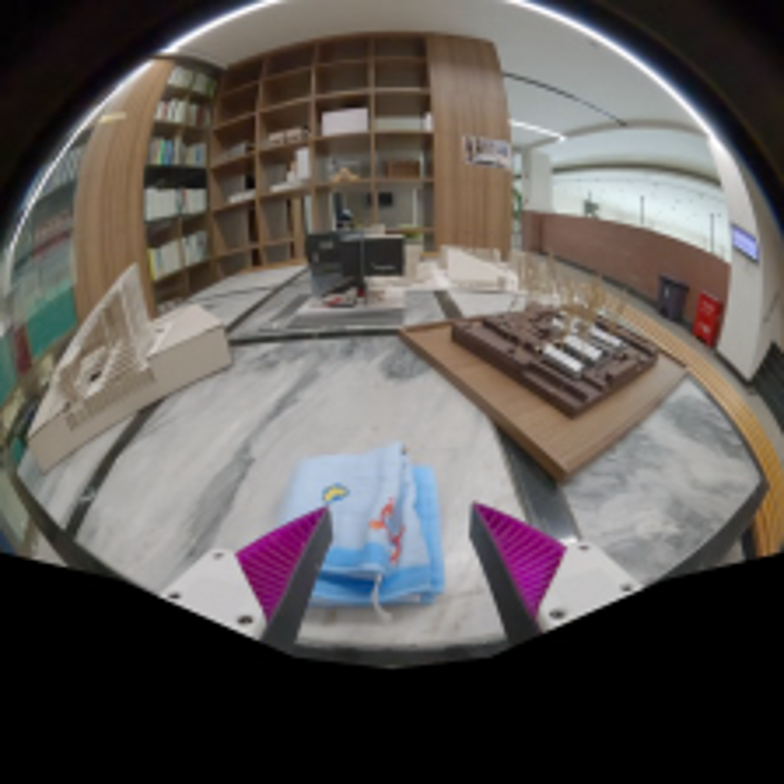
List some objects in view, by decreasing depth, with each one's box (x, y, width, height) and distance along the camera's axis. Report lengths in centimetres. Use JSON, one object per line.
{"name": "white box", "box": [294, 147, 18, 35], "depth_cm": 209.4}
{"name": "white architectural model", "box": [441, 245, 77, 45], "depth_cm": 110.0}
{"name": "brown architectural model", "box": [452, 304, 206, 112], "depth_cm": 44.8}
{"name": "wooden board", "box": [399, 322, 287, 158], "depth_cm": 32.7}
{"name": "blue folded towel", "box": [280, 444, 164, 162], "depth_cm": 20.7}

